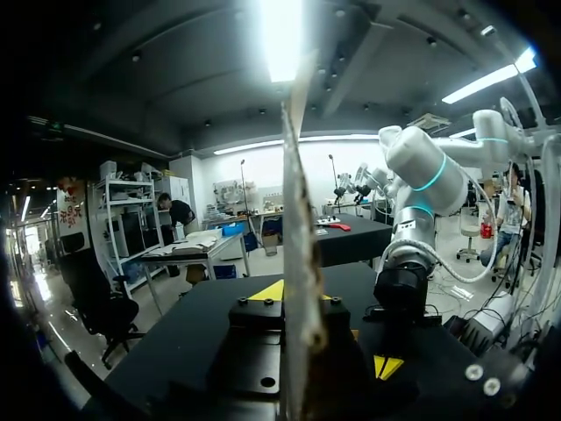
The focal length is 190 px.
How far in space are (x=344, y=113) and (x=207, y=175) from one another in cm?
410.5

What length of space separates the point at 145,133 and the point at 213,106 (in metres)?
1.598

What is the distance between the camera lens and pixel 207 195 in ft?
15.535

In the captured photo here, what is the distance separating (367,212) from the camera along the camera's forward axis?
4.177m

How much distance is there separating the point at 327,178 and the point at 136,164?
4.769 m

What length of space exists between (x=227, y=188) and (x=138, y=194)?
259.4cm

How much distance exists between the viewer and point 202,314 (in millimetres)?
441

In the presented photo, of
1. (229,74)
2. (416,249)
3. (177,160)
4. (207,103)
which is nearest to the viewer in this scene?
(416,249)

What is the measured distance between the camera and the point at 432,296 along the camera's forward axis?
1.190 meters

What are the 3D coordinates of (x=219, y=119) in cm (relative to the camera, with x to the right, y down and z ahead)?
(-173.9, -244.3, 395.2)

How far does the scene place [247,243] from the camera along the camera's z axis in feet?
12.798

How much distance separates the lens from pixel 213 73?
2176 millimetres

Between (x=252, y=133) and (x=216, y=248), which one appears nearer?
(x=216, y=248)

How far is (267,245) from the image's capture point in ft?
11.927

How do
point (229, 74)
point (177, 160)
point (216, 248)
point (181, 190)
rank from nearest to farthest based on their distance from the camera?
point (216, 248) < point (229, 74) < point (181, 190) < point (177, 160)

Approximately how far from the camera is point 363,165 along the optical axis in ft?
7.259

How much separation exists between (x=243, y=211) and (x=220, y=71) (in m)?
3.398

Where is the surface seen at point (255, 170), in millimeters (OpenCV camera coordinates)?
(-879, -1225, 4742)

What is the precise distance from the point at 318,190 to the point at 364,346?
14.966ft

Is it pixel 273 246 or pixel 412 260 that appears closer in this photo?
pixel 412 260

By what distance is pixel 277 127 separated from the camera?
13.804 feet

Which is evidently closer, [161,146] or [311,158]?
[161,146]

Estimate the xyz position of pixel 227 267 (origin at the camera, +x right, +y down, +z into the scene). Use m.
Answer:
(-0.728, 0.599, 2.056)
